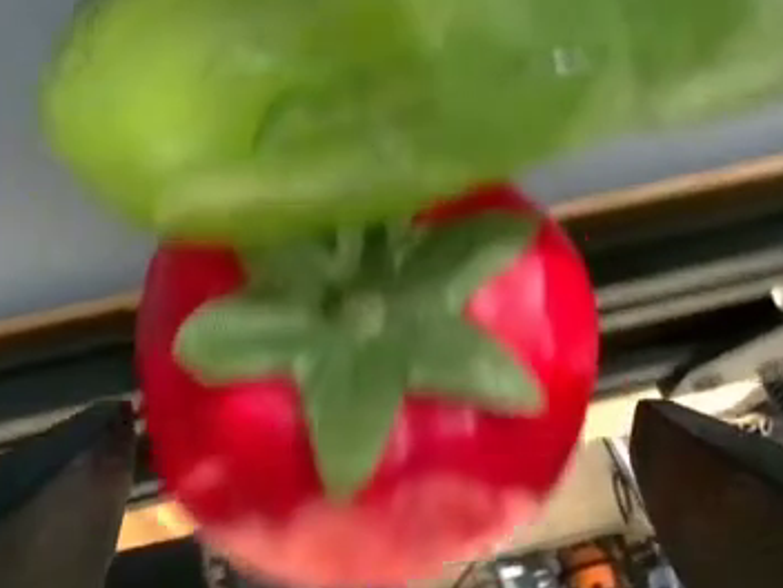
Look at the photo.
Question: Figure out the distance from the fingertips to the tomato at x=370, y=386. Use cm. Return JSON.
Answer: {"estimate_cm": 1.2}

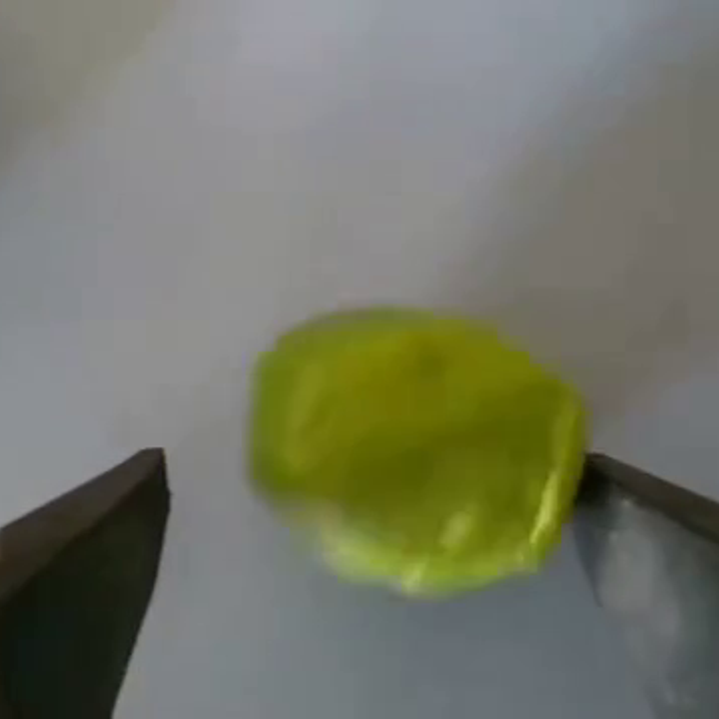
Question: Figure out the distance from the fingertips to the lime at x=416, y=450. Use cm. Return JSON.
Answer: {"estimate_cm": 2.5}

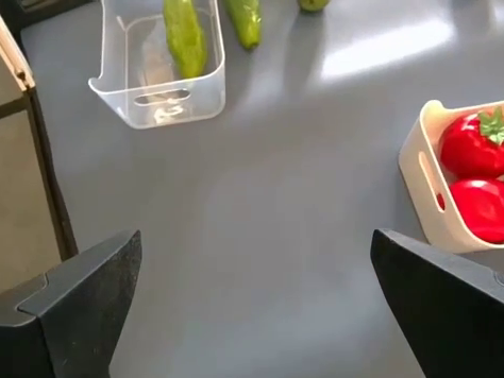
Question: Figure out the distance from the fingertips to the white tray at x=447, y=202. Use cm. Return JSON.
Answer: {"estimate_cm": 24.2}

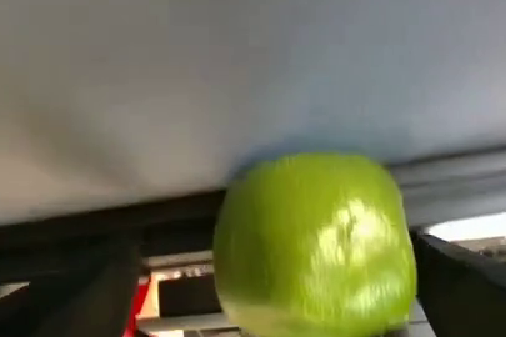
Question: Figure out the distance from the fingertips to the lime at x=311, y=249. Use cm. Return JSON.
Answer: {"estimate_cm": 2.4}

